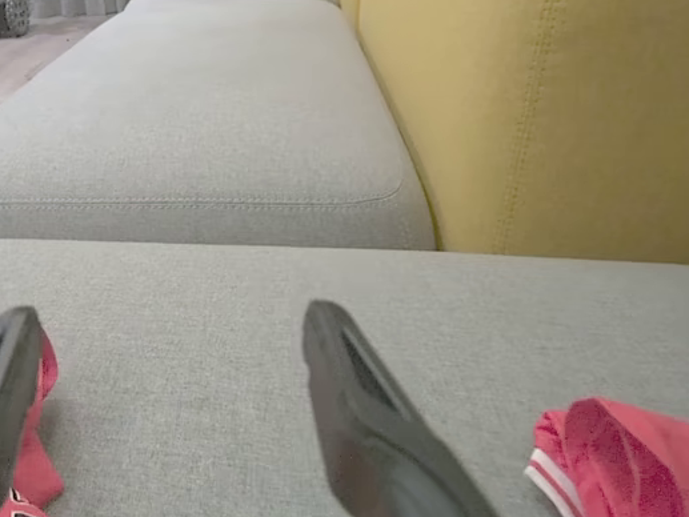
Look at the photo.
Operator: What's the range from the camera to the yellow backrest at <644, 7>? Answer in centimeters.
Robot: Roughly 51.6 centimeters.
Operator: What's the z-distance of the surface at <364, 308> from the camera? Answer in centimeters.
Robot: Roughly 38.7 centimeters.
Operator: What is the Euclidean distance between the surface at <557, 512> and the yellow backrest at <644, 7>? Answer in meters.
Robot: Roughly 0.382 meters.
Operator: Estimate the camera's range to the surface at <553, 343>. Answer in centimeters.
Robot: Roughly 37.2 centimeters.
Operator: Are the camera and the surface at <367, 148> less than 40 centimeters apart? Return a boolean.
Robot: False
